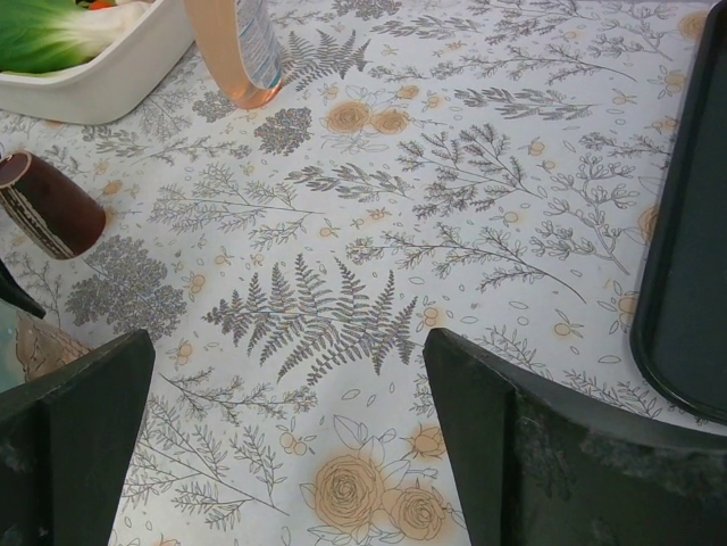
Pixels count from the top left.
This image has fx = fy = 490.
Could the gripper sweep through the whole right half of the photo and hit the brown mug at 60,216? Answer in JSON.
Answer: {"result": "no"}
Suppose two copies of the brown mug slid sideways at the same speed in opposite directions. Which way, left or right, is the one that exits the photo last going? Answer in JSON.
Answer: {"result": "right"}
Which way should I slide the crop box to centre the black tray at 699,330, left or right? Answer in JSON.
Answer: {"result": "right"}
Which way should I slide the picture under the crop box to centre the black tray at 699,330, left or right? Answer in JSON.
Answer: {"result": "left"}
